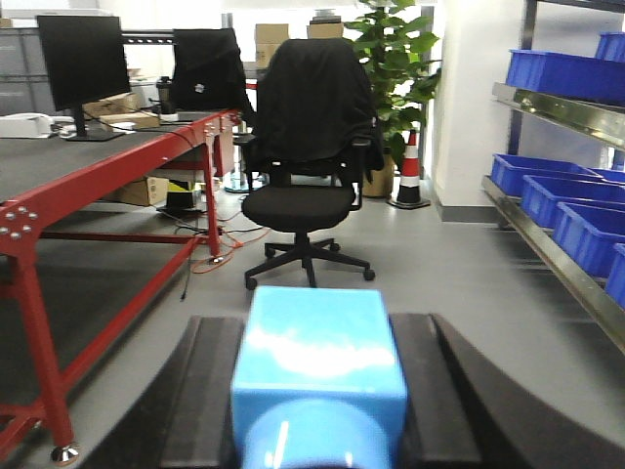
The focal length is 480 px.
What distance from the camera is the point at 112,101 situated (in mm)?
2340

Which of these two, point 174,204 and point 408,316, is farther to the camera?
point 174,204

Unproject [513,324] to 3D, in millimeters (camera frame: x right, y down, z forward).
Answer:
(783, 410, 1905)

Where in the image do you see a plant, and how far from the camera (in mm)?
(392, 49), 3024 mm

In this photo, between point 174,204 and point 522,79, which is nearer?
point 522,79

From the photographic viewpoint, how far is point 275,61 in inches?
88.87

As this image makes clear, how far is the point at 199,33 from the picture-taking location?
242.6cm

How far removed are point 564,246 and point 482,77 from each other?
122.8 centimetres

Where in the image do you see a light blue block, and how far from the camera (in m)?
[320,367], 0.082 m

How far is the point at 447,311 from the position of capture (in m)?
2.013

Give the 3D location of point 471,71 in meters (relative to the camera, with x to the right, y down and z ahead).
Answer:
(0.854, -0.796, 2.622)

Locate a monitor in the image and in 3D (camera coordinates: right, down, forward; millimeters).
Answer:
(82,60), at (-833, -580, 1774)

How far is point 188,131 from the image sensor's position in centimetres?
211.8

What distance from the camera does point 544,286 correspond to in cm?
217.9

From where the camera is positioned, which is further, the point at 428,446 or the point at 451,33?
the point at 451,33

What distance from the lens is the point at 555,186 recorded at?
216.3 cm

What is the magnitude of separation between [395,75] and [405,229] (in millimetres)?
1039

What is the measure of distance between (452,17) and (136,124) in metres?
1.820

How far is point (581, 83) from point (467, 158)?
83.4 centimetres

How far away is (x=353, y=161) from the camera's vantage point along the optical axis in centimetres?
218.5
